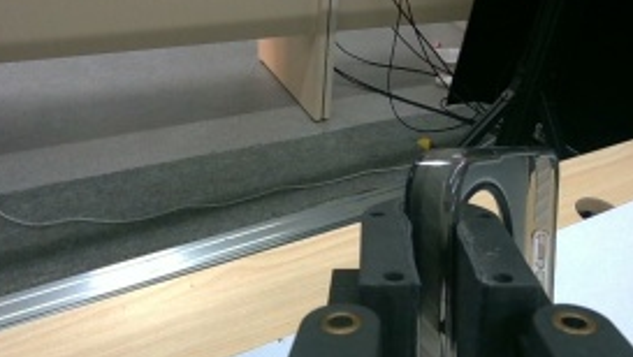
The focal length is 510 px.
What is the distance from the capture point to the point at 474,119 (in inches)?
71.29

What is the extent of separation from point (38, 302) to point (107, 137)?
65.8 cm

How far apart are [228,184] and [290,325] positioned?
1.204m

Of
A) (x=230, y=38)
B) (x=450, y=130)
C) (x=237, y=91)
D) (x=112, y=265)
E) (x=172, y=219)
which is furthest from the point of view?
(x=237, y=91)

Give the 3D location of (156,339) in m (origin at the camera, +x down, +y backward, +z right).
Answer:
(0.111, -0.355, -0.108)

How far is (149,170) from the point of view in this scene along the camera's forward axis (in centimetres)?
158.3

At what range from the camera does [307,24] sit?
1629 mm

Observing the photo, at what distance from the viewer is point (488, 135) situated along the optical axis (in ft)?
5.164

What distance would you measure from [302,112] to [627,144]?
138.7 centimetres

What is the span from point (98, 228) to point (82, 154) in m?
0.358

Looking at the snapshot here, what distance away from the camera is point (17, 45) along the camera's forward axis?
1365 mm

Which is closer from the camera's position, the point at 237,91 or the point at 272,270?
the point at 272,270

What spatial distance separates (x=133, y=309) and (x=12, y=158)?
1458 mm

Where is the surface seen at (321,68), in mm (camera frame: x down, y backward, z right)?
(-366, -1716, 22)

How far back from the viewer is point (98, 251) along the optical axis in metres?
1.324

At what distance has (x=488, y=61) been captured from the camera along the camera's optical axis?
1506 mm

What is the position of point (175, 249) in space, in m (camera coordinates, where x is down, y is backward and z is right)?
(0.183, -1.335, -0.355)

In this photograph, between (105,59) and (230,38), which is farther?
(105,59)

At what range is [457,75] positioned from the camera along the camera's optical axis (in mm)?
1573

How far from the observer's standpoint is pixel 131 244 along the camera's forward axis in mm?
1344

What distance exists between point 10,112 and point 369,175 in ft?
3.973

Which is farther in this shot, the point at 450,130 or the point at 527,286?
the point at 450,130

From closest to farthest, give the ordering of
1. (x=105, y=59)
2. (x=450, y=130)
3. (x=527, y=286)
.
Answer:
(x=527, y=286), (x=450, y=130), (x=105, y=59)
